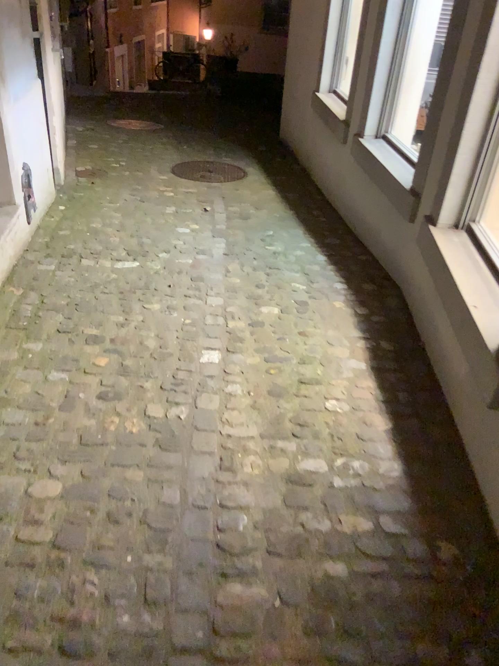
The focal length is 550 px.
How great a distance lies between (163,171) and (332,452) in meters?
3.73

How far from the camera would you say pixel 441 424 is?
196cm

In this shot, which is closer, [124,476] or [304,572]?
[304,572]

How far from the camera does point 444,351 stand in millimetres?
2121

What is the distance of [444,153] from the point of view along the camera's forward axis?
234 cm

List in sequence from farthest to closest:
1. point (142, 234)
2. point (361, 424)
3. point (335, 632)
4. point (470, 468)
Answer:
point (142, 234)
point (361, 424)
point (470, 468)
point (335, 632)

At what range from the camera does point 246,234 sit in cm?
363

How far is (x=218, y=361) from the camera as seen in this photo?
7.43ft

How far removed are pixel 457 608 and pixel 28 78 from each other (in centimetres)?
329

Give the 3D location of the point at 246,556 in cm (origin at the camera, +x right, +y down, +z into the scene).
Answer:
(0, 60, 144)

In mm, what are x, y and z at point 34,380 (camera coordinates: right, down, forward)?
(-805, 202, 2064)

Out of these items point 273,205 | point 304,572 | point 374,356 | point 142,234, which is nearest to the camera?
point 304,572

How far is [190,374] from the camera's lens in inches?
85.5

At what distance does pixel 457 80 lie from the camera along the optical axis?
85.3 inches

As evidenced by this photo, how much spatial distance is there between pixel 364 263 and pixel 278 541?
215 centimetres

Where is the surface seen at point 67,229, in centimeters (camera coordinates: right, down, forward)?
(-114, -61, 348)

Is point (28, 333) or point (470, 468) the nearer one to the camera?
point (470, 468)

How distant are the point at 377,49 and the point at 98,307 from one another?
2339mm

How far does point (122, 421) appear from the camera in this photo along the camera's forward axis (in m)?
1.89

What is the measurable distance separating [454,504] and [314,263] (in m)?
1.89

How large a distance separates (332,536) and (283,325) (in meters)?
1.20

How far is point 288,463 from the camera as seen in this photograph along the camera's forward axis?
176 centimetres

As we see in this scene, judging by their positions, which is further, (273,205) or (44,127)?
(273,205)
